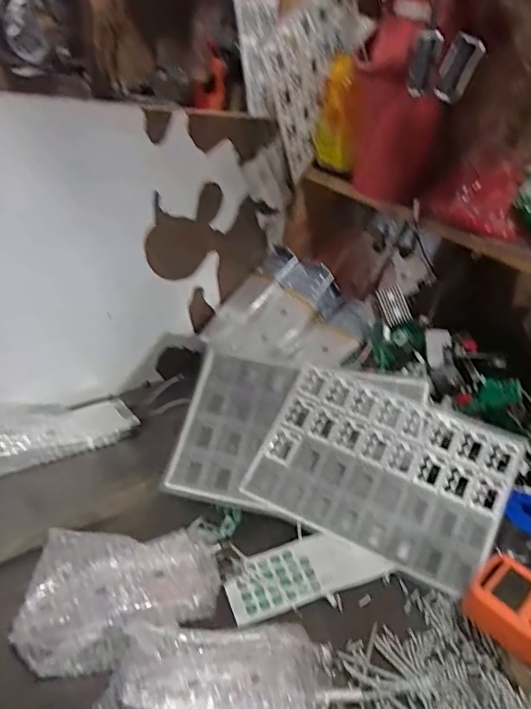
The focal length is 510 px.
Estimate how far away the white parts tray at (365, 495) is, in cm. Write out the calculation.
Opposite edges: (274, 420), (499, 527)
Real size ≈ 26.9 cm
Size in the image = √((499 − 274)² + (527 − 420)²) = 249 px
Distance = focal length × real size / size in the image = 510 × 26.9 / 249 = 55.1 cm
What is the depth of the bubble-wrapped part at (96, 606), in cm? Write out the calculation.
Opposite edges: (19, 607), (215, 607)
Real size ≈ 16.6 cm
Size in the image = 215 − 19 = 196 px
Distance = focal length × real size / size in the image = 510 × 16.6 / 196 = 43.2 cm
